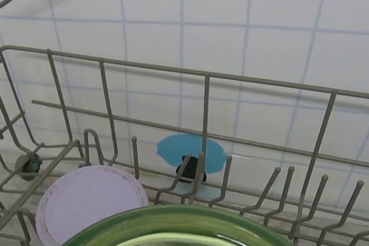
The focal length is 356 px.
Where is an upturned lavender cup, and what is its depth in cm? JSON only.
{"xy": [92, 210], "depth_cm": 18.8}
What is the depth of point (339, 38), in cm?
31.9
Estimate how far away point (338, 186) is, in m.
0.41
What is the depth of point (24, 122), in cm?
48.3
